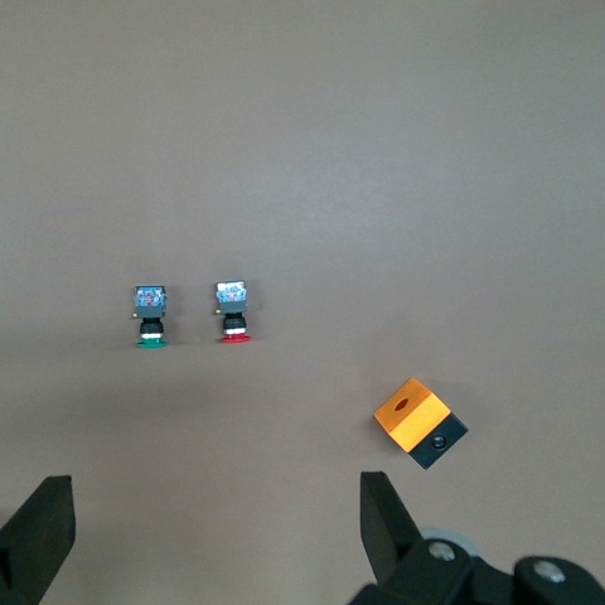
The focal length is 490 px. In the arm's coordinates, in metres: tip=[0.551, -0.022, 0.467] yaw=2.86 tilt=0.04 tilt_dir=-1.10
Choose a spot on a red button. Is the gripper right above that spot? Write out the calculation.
Red button: pixel (232, 310)
Spot straight below the gripper: (248, 318)
Offset right in the image ≈ -0.018 m
Offset up in the image ≈ 0.013 m
Image right, in the arm's axes = (cos(yaw), sin(yaw)) = (cos(2.86), sin(2.86)) = (-0.961, 0.278)
Image up, in the arm's axes = (-sin(yaw), cos(yaw)) = (-0.278, -0.961)
Move = offset right × image right + offset up × image up = -0.018 × (-0.961, 0.278) + 0.013 × (-0.278, -0.961) = (0.014, -0.017) m
New position = tip + move = (0.551, -0.022) + (0.014, -0.017) = (0.565, -0.039) m
Length of the move = √(0.014² + (-0.017)²) = 0.022 m
Lined up (within 0.02 m)? 0.022 ≥ 0.02, so no
